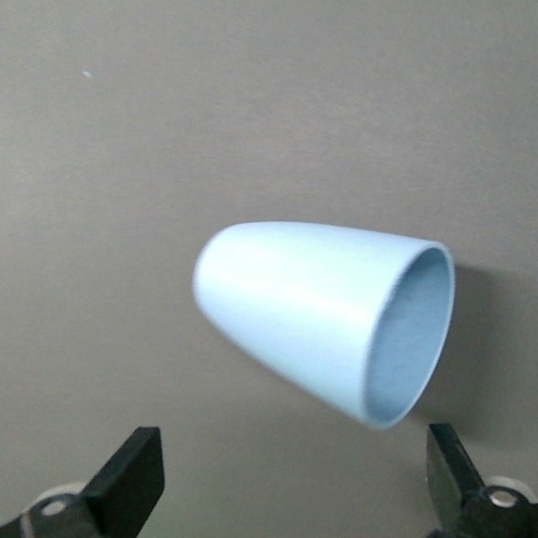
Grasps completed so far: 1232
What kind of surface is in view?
A plain grey surface
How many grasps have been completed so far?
1232 grasps
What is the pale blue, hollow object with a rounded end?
It is a cup lying on its side.
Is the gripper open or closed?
It is open.
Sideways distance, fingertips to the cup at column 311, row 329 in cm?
0.5 cm right.
